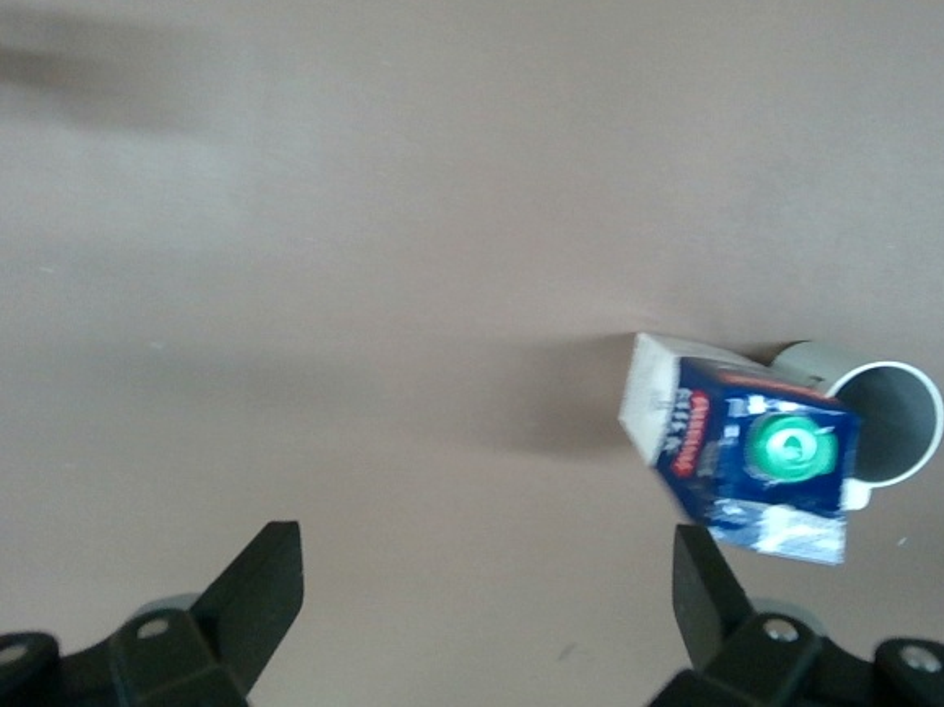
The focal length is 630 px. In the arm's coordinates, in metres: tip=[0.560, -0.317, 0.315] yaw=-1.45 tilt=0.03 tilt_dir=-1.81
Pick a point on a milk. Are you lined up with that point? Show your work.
Milk: at (755, 448)
Going straight down, the gripper lands at: (501, 362)
Error right in the image ~ 0.121 m
Error up in the image ~ -0.011 m
Image right, in the arm's axes = (cos(yaw), sin(yaw)) = (cos(-1.45), sin(-1.45)) = (0.121, -0.993)
Image up, in the arm's axes = (-sin(yaw), cos(yaw)) = (0.993, 0.121)
Move = error right * image right + error up * image up = 0.121 * (0.121, -0.993) + (-0.011) * (0.993, 0.121) = (0.004, -0.121) m
New position = tip + move = (0.560, -0.317) + (0.004, -0.121) = (0.564, -0.438) m
Length of the move = sqrt(0.004**2 + (-0.121)**2) = 0.121 m
Lined up (within 0.02 m)? 0.121 >= 0.02, so no
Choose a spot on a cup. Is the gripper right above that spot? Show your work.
Cup: at (887, 416)
Going straight down, the gripper lands at: (501, 362)
Error right in the image ~ 0.275 m
Error up in the image ~ -0.036 m
Image right, in the arm's axes = (cos(yaw), sin(yaw)) = (cos(-1.45), sin(-1.45)) = (0.121, -0.993)
Image up, in the arm's axes = (-sin(yaw), cos(yaw)) = (0.993, 0.121)
Move = error right * image right + error up * image up = 0.275 * (0.121, -0.993) + (-0.036) * (0.993, 0.121) = (-0.002, -0.277) m
New position = tip + move = (0.560, -0.317) + (-0.002, -0.277) = (0.558, -0.594) m
Length of the move = sqrt((-0.002)**2 + (-0.277)**2) = 0.277 m
Lined up (within 0.02 m)? 0.277 >= 0.02, so no
